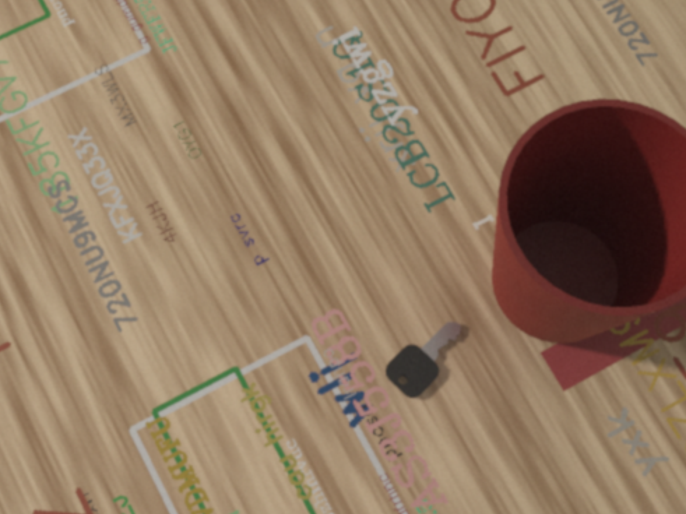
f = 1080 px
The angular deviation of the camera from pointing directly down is 18 degrees.
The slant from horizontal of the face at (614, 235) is 82 degrees.
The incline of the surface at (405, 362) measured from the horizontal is 0 degrees.
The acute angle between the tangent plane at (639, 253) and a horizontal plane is 82 degrees.
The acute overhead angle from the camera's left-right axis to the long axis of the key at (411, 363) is 45 degrees.
